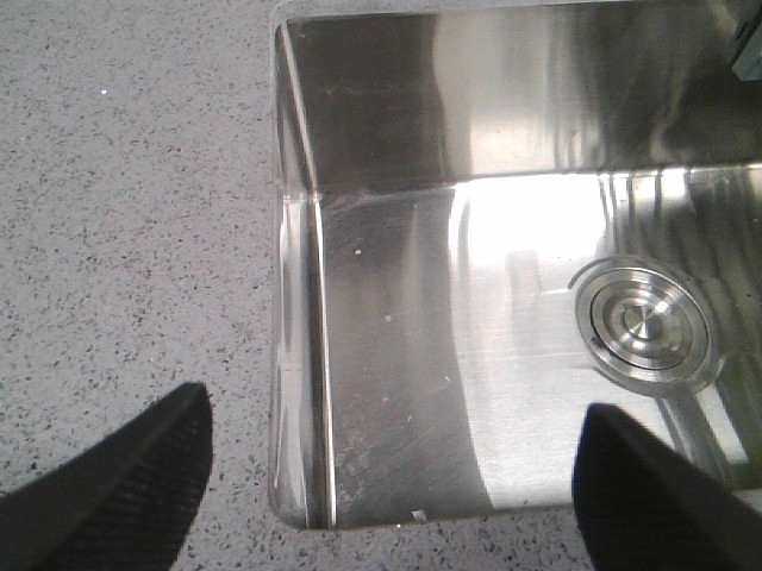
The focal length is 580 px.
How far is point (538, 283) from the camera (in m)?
0.522
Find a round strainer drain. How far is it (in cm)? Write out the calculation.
Pixel: (644, 326)
Edge pixels: (634, 258), (656, 396)
Span in the image = √((656 − 634)² + (396 − 258)²) = 140 px
Physical span ≈ 12.8 cm
Depth = focal length × physical span ÷ span in the image = 580 × 12.8 ÷ 140 = 53.0 cm
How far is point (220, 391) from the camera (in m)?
0.264
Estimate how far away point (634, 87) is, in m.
0.498
